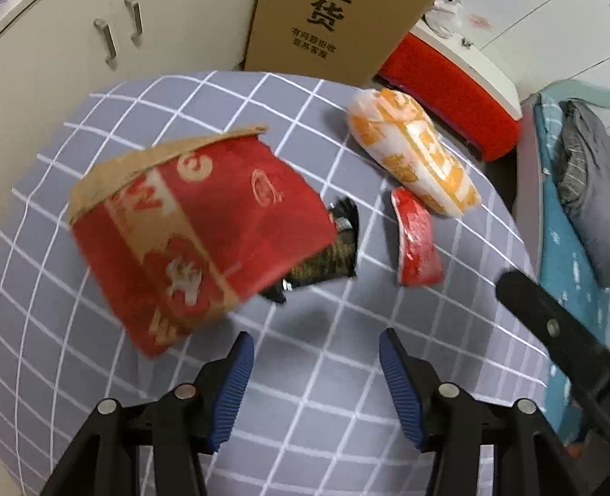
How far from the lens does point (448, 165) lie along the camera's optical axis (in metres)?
0.17

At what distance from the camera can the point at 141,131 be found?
0.15 meters

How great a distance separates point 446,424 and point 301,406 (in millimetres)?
111

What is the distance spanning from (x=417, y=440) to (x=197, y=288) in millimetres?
98

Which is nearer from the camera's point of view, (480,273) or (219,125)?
(219,125)

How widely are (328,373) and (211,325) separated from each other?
7.5cm

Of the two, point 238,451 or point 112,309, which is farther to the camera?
point 238,451

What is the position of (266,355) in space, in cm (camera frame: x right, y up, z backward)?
(-2.2, -6.1, -15.1)

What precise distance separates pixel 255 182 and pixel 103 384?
0.15m

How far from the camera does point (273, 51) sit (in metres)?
0.80

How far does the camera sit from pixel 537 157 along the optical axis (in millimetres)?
867

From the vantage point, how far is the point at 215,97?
0.17 m

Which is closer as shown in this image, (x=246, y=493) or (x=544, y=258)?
(x=246, y=493)

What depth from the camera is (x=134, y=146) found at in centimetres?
14.9

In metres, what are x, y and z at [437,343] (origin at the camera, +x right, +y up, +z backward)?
(0.099, -0.070, -0.183)

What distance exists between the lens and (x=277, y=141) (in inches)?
6.93

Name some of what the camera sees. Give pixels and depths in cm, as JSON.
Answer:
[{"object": "dark wrapper", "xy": [336, 253], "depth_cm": 15.7}, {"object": "grey checked tablecloth", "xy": [312, 416], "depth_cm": 15.0}, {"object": "torn red paper bag", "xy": [204, 230], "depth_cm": 11.2}]

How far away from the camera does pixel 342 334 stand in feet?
0.54
